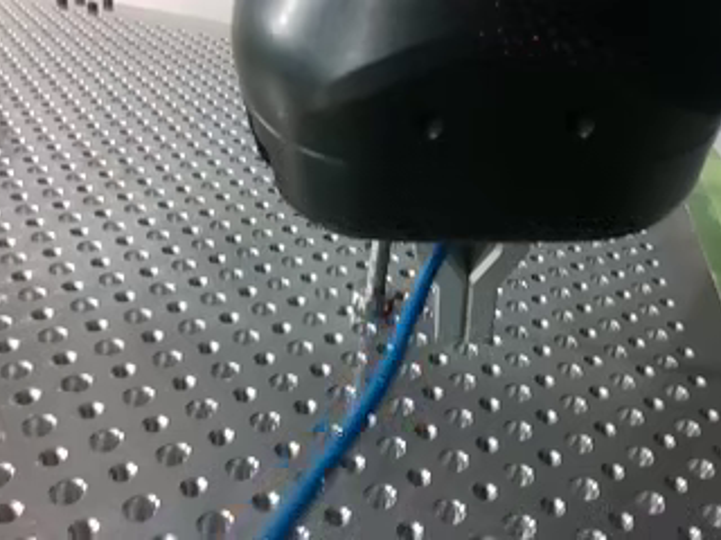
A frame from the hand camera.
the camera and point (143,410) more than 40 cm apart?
Nope.
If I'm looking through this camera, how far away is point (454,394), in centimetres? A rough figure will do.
It's 23 cm away.
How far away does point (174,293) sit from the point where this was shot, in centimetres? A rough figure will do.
I'd estimate 27 cm.
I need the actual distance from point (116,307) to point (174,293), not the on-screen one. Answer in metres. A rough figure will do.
Close to 0.02 m.
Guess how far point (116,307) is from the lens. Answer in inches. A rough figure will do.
That's 10 in.
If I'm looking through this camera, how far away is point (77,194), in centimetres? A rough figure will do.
34 cm, roughly.
